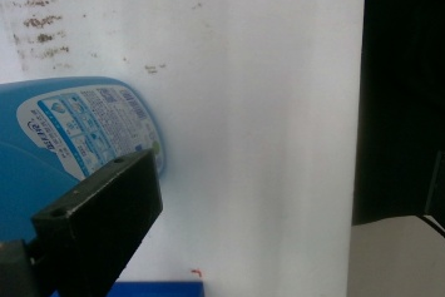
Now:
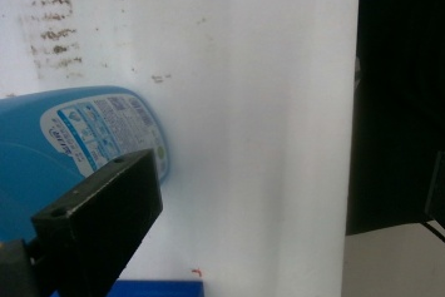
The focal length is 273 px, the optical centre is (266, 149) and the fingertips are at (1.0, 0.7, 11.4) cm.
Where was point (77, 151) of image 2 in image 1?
[60, 146]
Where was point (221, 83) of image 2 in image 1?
[219, 73]
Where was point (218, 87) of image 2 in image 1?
[216, 77]
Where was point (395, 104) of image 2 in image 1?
[401, 93]
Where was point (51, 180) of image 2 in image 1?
[31, 179]
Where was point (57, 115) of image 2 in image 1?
[37, 107]
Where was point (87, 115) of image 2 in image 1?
[72, 107]
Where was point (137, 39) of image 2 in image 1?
[128, 26]
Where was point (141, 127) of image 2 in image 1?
[133, 120]
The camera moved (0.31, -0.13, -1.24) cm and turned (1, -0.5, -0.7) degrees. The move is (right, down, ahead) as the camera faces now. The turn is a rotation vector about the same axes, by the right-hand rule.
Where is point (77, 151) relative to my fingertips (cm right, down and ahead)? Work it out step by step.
Match in image 1: (60, 146)
Lens distortion: small
Corrected for the turn = (60, 146) rotated by (-1, 0.5, 0.7) degrees = (64, 148)
Parallax in x = 64 - 77 = -13 px
Pixels from centre = 64 - 266 = -202 px
Depth = (focal length × move right - pixels from centre × move ahead) / parallax = (273 × 0.31 - (-202) × (-1.24)) / (-13) = (84.63 - 250.48) / (-13) = -165.85 / (-13) = 12.8 cm
Right of the camera = (x - centre x) × depth / focal length = (77 - 266) × 12.8 / 273 = -8.9 cm
Down from the camera = (y - centre y) × depth / focal length = (151 - 149) × 12.8 / 273 = 0.1 cm
Offset = (right, down, depth) - fingertips = (-8.9, 0.1, 12.8) - (1.0, 0.7, 11.4) = (-9.9, -0.6, 1.4) cm
If I closed now, would that point be between the fingertips? no
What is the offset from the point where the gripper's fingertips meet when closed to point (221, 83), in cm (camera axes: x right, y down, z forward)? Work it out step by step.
Match in image 1: (219, 73)
Lens distortion: small
Corrected for the turn = (219, 73) rotated by (-1, 0.5, 0.7) degrees = (223, 78)
Parallax in y = 78 - 83 = -5 px, too small to triangulate
Estimated depth ≈ 22.4 cm
Right of the camera = (x - centre x) × depth / focal length = (221 - 266) × 22.4 / 273 = -3.7 cm
Down from the camera = (y - centre y) × depth / focal length = (83 - 149) × 22.4 / 273 = -5.4 cm
Offset = (right, down, depth) - fingertips = (-3.7, -5.4, 22.4) - (1.0, 0.7, 11.4) = (-4.7, -6.1, 11.0) cm
If I closed now, would that point be between the fingertips? no
